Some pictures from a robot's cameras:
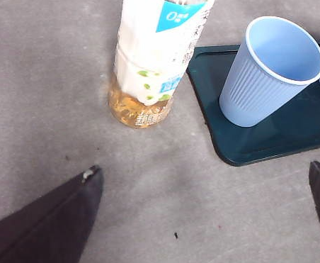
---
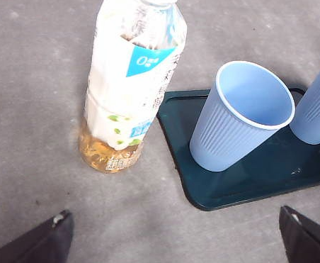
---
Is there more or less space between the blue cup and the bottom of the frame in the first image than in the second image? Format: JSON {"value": "more"}
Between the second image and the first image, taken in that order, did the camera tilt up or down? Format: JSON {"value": "down"}
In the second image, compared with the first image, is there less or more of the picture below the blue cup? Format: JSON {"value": "less"}
